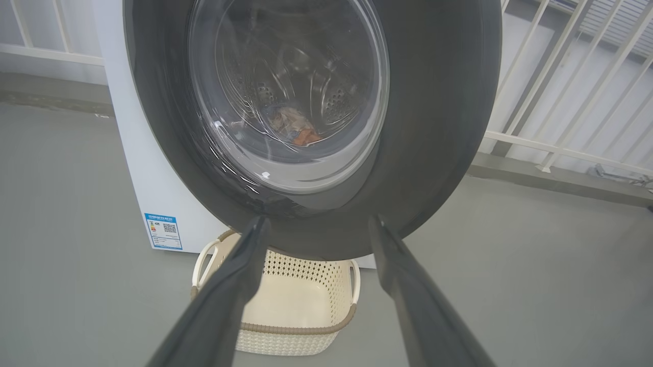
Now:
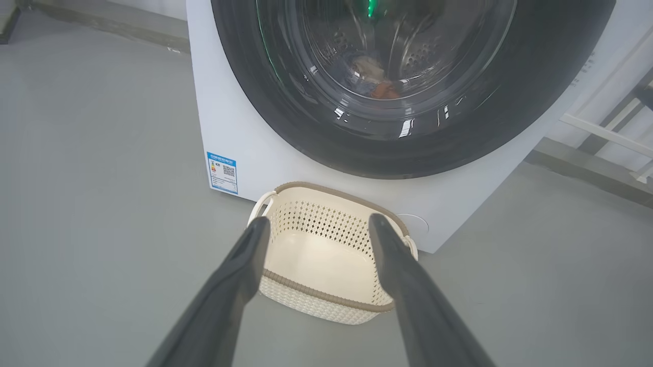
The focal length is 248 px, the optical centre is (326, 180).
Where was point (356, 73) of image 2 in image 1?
[278, 124]
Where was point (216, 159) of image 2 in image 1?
[154, 218]
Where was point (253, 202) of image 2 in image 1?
[196, 254]
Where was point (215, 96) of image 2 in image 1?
[145, 157]
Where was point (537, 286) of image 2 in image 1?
[477, 277]
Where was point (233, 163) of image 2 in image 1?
[173, 219]
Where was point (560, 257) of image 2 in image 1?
[492, 247]
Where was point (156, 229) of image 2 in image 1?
[94, 303]
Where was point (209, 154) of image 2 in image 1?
[147, 215]
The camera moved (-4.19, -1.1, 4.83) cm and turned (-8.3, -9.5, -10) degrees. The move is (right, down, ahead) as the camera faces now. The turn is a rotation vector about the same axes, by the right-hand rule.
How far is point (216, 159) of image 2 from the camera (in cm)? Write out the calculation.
Same point in image 1: (154, 218)
Lens distortion: small
Without the rotation = (154, 218) rotated by (8.3, 9.5, 10) degrees = (209, 156)
Disparity in x = 209 - 216 = -7 px, too small to triangulate
Estimated depth ≈ 51.5 cm
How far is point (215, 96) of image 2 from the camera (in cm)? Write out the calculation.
Same point in image 1: (145, 157)
Lens distortion: small
Without the rotation = (145, 157) rotated by (8.3, 9.5, 10) degrees = (206, 98)
Disparity in x = 206 - 215 = -9 px, too small to triangulate
Estimated depth ≈ 41.6 cm
